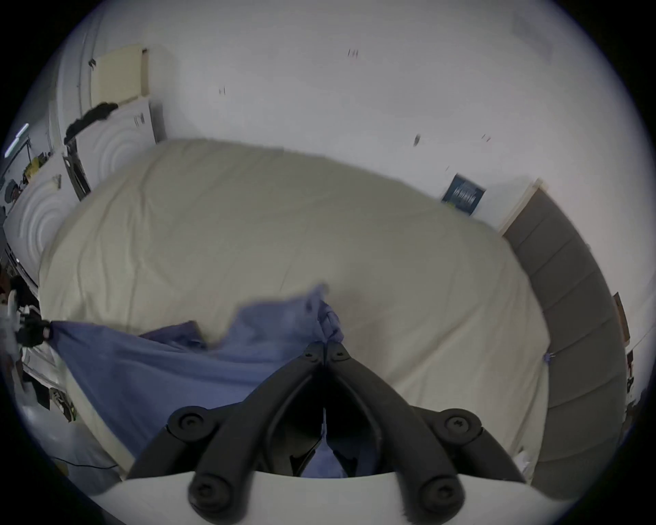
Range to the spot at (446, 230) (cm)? It's about 55.5 centimeters away.
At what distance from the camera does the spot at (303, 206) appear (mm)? I'd estimate 496 millimeters.
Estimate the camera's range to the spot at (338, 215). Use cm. Looks like 49.6 centimeters.
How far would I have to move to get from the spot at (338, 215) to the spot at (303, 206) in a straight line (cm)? It's about 9.5 centimeters.
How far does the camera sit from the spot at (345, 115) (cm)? Somewhere near 65.8 centimeters.
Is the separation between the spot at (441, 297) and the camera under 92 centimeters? yes
